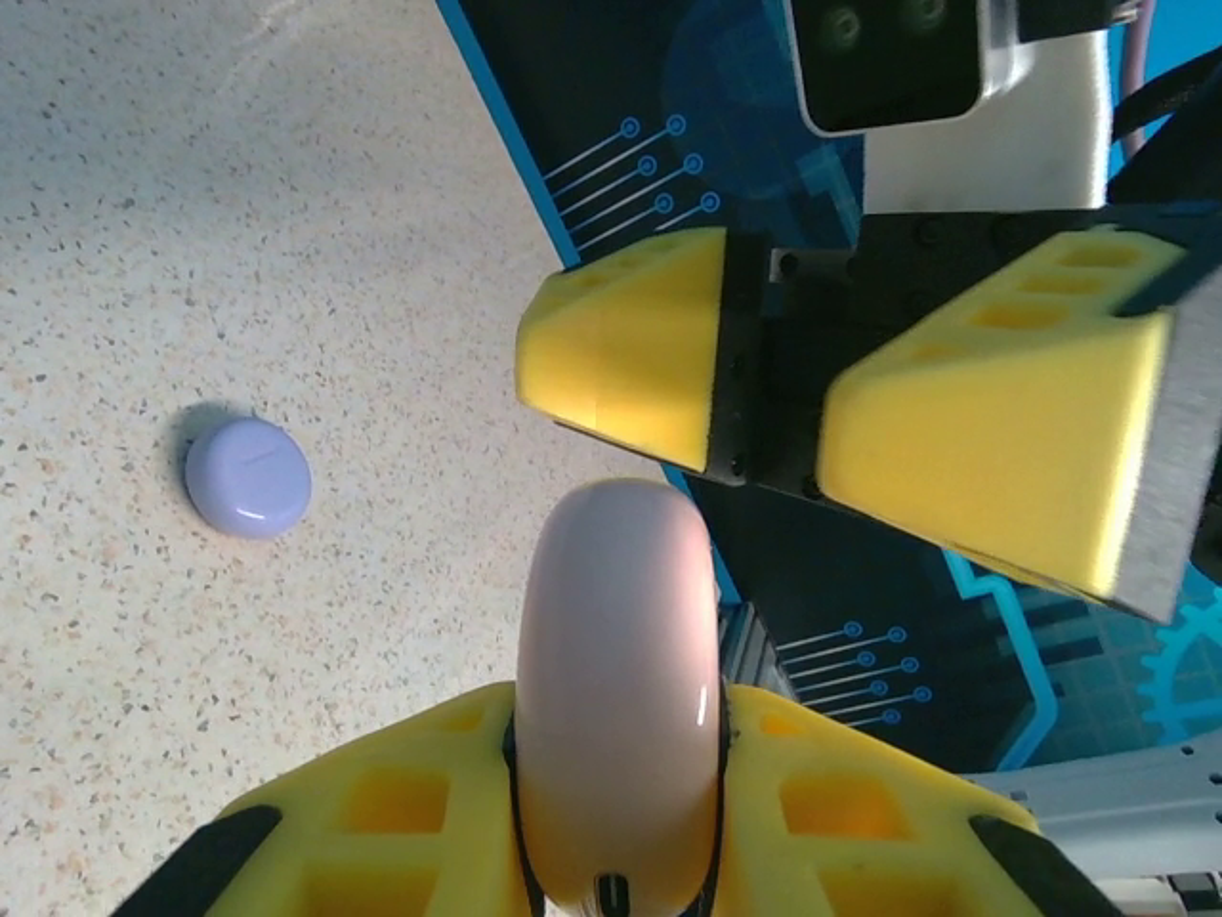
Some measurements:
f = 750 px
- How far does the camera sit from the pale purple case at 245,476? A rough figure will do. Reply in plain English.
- From the viewpoint of this photo, the pale purple case at 245,476 is 281mm away.
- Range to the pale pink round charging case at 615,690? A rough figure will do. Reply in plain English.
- In camera coordinates, the pale pink round charging case at 615,690 has a depth of 68mm.
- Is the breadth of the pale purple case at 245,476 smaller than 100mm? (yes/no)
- Yes.
